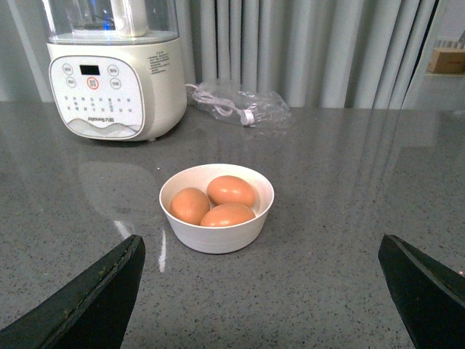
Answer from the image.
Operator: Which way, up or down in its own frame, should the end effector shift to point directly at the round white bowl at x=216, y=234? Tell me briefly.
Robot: Move the gripper down.
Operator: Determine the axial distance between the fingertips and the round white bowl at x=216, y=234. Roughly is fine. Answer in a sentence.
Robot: Depth-wise, along the approach, the round white bowl at x=216, y=234 lies in front of the fingers by 0.13 metres.
